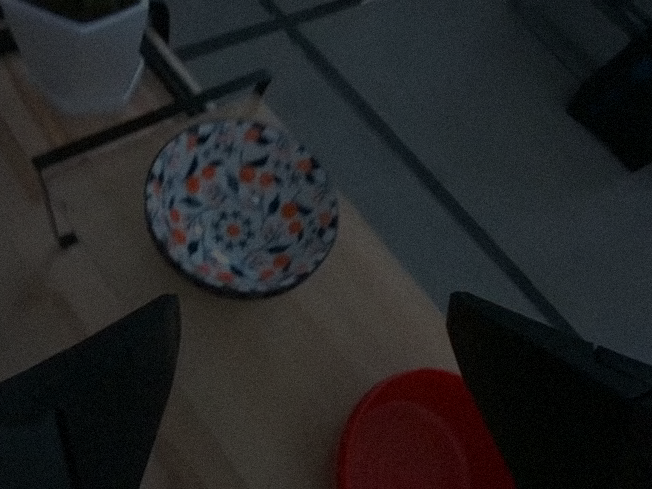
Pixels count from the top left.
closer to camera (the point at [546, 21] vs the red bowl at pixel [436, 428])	The red bowl at pixel [436, 428]
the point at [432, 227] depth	1773 mm
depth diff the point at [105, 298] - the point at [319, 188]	122 mm
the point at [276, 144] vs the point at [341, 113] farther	The point at [341, 113]
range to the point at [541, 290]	1825 mm
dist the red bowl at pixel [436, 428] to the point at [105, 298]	321 mm
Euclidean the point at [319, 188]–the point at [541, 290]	1765 mm
